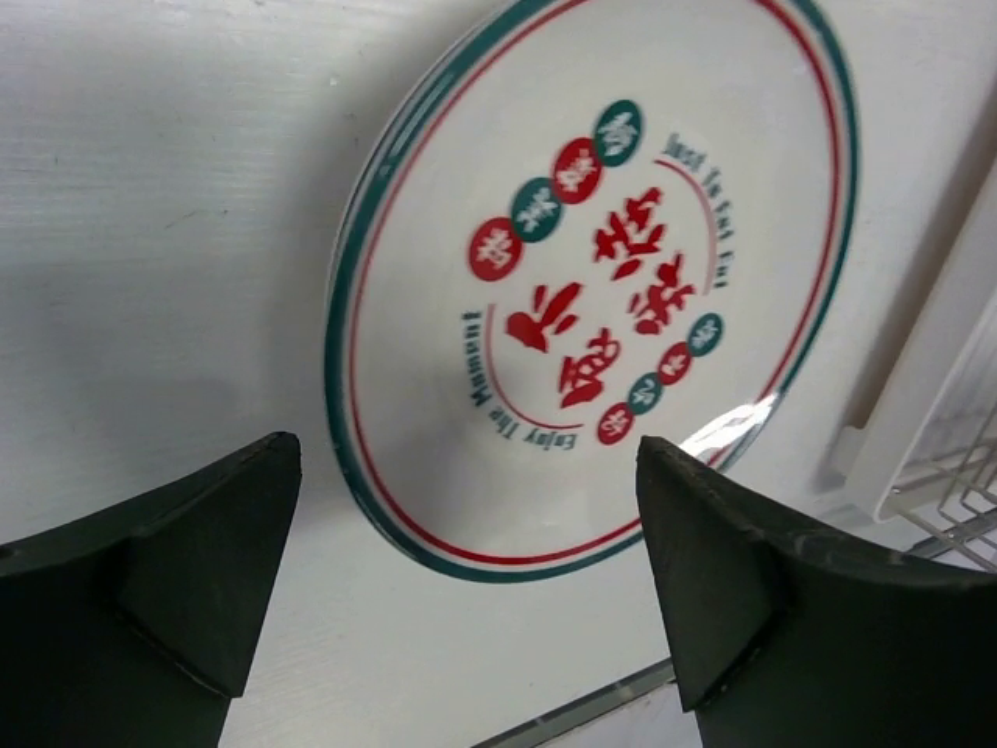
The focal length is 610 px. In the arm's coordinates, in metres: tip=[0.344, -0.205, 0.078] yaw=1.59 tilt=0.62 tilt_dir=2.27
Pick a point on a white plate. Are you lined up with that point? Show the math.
White plate: pixel (594, 237)
Where the gripper would land if lowered straight down: (407, 383)
Error right in the picture ≈ 0.066 m
Error up in the picture ≈ 0.033 m
Picture right, in the arm's axes = (cos(yaw), sin(yaw)) = (cos(1.59), sin(1.59)) = (-0.019, 1.000)
Picture up, in the arm's axes = (-sin(yaw), cos(yaw)) = (-1.000, -0.019)
Move = error right × picture right + error up × picture up = 0.066 × (-0.019, 1.000) + 0.033 × (-1.000, -0.019) = (-0.034, 0.065) m
Goal = tip + move = (0.344, -0.205) + (-0.034, 0.065) = (0.310, -0.140) m
Distance to move = √((-0.034)² + 0.065²) = 0.073 m
Lined up (within 0.02 m)? 0.073 ≥ 0.02, so no
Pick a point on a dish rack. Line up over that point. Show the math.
Dish rack: pixel (915, 486)
Where the gripper would land if lowered straight down: (407, 383)
Error right in the picture ≈ 0.324 m
Error up in the picture ≈ -0.158 m
Picture right, in the arm's axes = (cos(yaw), sin(yaw)) = (cos(1.59), sin(1.59)) = (-0.019, 1.000)
Picture up, in the arm's axes = (-sin(yaw), cos(yaw)) = (-1.000, -0.019)
Move = error right × picture right + error up × picture up = 0.324 × (-0.019, 1.000) + (-0.158) × (-1.000, -0.019) = (0.152, 0.327) m
Goal = tip + move = (0.344, -0.205) + (0.152, 0.327) = (0.496, 0.122) m
Distance to move = √(0.152² + 0.327²) = 0.361 m
Lined up already (within 0.02 m)? 0.361 ≥ 0.02, so no
